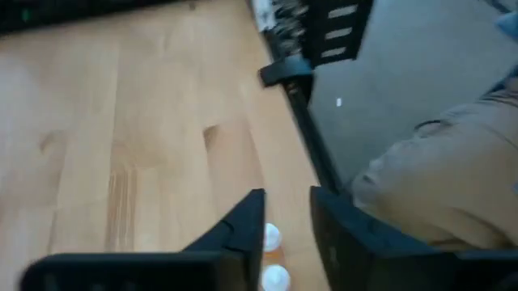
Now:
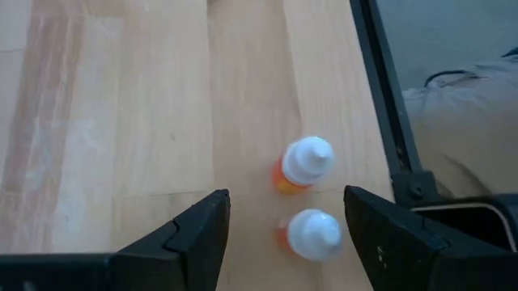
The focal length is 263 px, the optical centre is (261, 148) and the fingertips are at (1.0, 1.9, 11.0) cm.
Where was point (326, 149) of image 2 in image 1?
[275, 230]
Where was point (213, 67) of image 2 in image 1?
[213, 184]
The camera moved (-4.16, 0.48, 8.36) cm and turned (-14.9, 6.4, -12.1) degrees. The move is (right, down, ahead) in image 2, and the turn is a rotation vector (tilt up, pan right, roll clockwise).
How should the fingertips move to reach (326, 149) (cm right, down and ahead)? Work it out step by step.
Same point in image 1: (275, 230)
Lens distortion: small
Corrected for the turn = (275, 230) rotated by (14.9, -6.4, 12.1) degrees = (236, 158)
Shift in x = 236 − 326 = -90 px
Pixels from centre = 236 − 261 = -25 px
Depth = (focal length × move right − pixels from centre × move ahead) ÷ shift = (263 × (-4.16) − (-25) × 8.36) ÷ (-90) = (-1094.08 − (-209)) ÷ (-90) = -885.08 ÷ (-90) = 9.8 cm
Right of the camera = (x − centre x) × depth ÷ focal length = (326 − 261) × 9.8 ÷ 263 = 2.4 cm
Down from the camera = (y − centre y) × depth ÷ focal length = (149 − 148) × 9.8 ÷ 263 = 0.0 cm
Offset = (right, down, depth) − fingertips = (2.4, 0.0, 9.8) − (1.0, 1.9, 11.0) = (1.4, -1.9, -1.2) cm
Is that point where the fingertips would close? no
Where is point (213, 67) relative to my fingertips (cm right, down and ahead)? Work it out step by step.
Same point in image 1: (213, 184)
Lens distortion: small
Corrected for the turn = (213, 184) rotated by (14.9, -6.4, 12.1) degrees = (182, 101)
Shift in y = 101 − 67 = 34 px
Pixels from centre = 101 − 148 = -47 px
Depth = (focal length × move down − pixels from centre × move ahead) ÷ shift = (263 × 0.48 − (-47) × 8.36) ÷ 34 = (126.24 − (-392.92)) ÷ 34 = 519.16 ÷ 34 = 15.3 cm
Right of the camera = (x − centre x) × depth ÷ focal length = (213 − 261) × 15.3 ÷ 263 = -2.8 cm
Down from the camera = (y − centre y) × depth ÷ focal length = (67 − 148) × 15.3 ÷ 263 = -4.7 cm
Offset = (right, down, depth) − fingertips = (-2.8, -4.7, 15.3) − (1.0, 1.9, 11.0) = (-3.8, -6.6, 4.3) cm
Is that point where the fingertips would close? no
